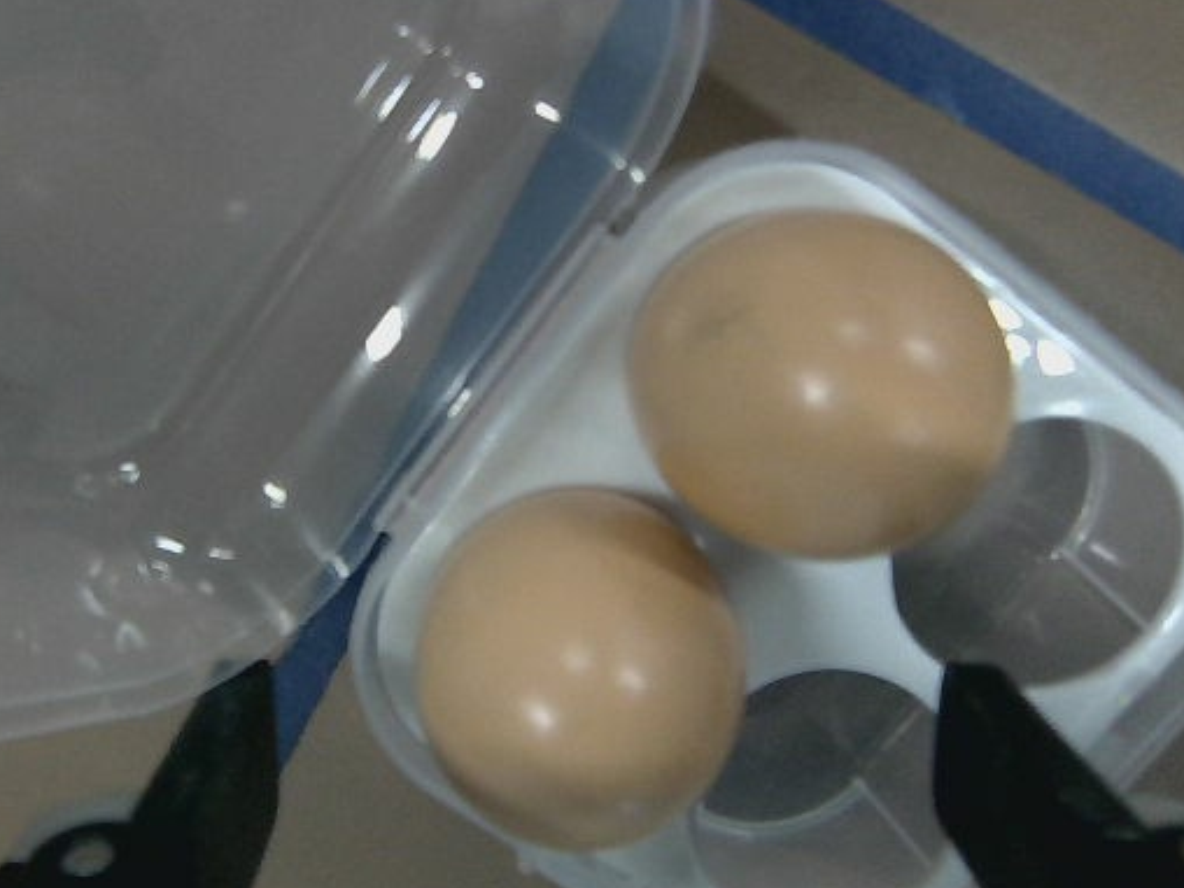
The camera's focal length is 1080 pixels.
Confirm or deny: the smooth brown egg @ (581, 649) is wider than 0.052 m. no
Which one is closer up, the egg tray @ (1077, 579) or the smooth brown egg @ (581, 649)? the smooth brown egg
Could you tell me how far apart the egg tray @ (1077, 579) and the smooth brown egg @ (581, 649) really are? around 4 in
